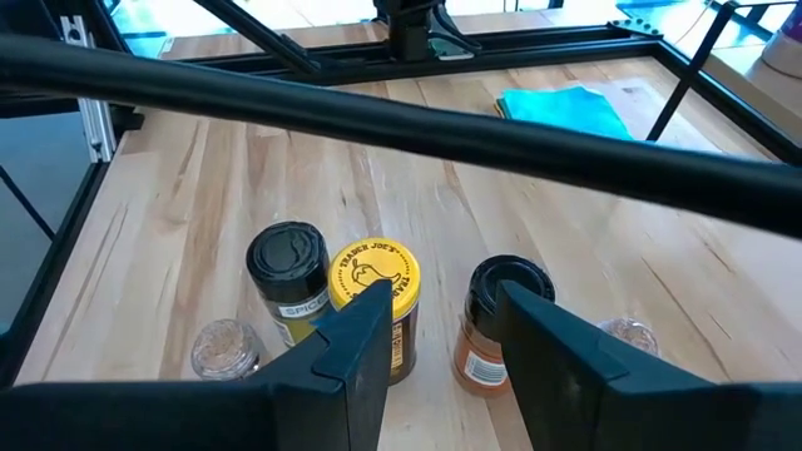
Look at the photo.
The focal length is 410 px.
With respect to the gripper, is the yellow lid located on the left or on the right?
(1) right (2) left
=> 2
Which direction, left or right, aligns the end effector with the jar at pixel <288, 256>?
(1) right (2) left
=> 2
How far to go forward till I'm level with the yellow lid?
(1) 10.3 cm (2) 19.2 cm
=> 1
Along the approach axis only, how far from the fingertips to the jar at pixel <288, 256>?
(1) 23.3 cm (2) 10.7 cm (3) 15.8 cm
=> 2
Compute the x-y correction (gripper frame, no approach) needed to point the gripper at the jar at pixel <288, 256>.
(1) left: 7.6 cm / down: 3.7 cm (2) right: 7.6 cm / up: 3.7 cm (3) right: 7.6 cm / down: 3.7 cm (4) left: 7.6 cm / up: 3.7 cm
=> 1
